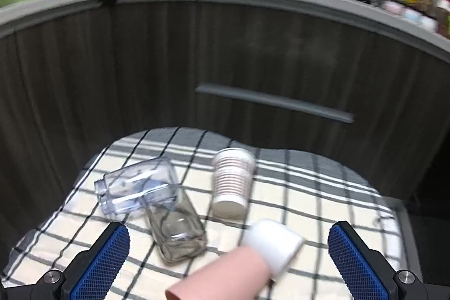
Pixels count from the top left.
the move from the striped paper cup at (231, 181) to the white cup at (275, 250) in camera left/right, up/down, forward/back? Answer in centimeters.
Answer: 5.1 cm to the right; 7.1 cm down; 9.5 cm back
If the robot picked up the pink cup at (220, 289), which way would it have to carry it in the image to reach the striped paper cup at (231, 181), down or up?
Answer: up
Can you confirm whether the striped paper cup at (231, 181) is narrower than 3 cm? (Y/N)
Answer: N
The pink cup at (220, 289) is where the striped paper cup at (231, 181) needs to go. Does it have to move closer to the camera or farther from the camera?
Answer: closer
